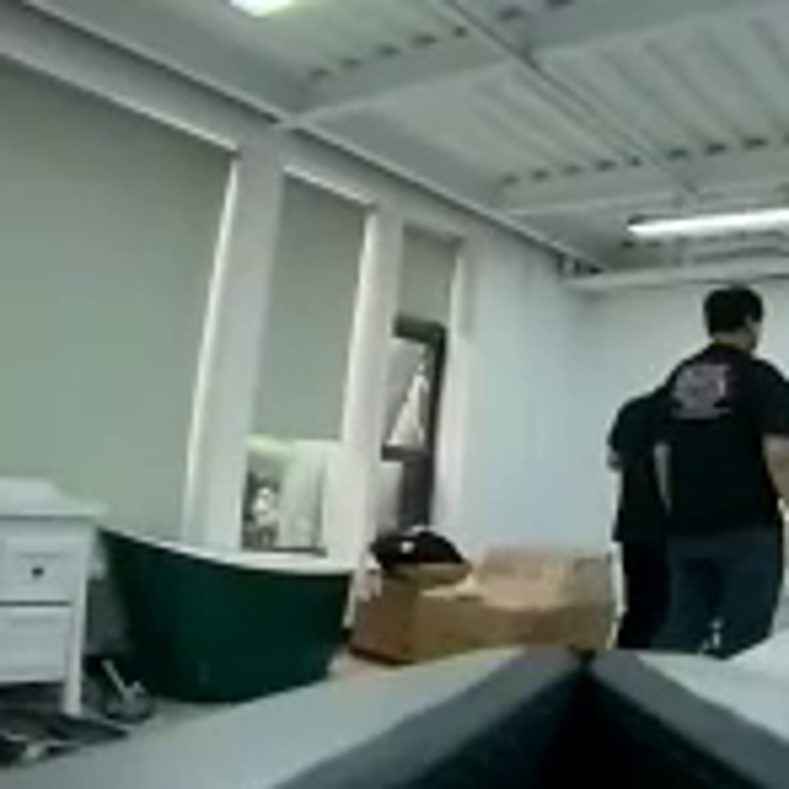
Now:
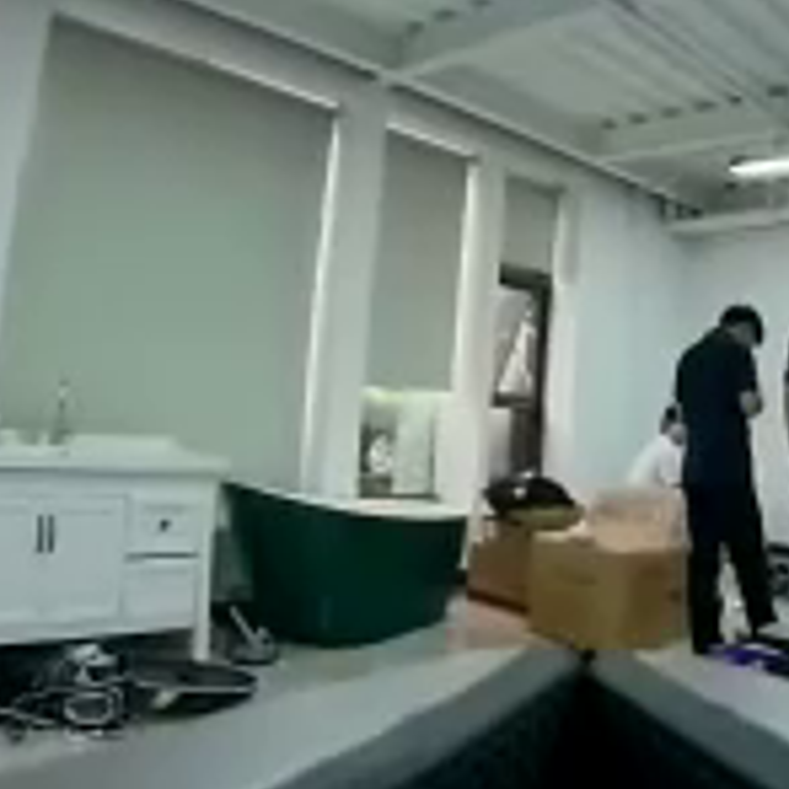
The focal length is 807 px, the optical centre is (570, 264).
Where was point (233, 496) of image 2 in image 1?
[110, 544]
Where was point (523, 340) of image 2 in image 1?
[415, 393]
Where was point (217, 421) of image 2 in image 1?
[96, 466]
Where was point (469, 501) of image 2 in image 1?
[355, 556]
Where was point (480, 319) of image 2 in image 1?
[372, 370]
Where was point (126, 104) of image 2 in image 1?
[20, 134]
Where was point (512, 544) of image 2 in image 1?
[398, 600]
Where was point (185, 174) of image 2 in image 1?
[76, 209]
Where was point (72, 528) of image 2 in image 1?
out of view
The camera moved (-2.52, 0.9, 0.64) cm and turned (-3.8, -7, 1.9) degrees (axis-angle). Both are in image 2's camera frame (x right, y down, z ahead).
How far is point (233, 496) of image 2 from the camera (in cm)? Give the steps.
Match in image 1: (110, 544)
Lens distortion: too large to triangulate
Depth ~ 314.5 cm
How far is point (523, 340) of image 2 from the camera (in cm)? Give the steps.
Match in image 1: (415, 393)
Lens distortion: small
Without the rotation = (415, 393) rotated by (3.8, 7, -1.9) degrees = (520, 340)
Parallax in x = 520 - 523 = -3 px, too small to triangulate
Depth ~ 489.9 cm
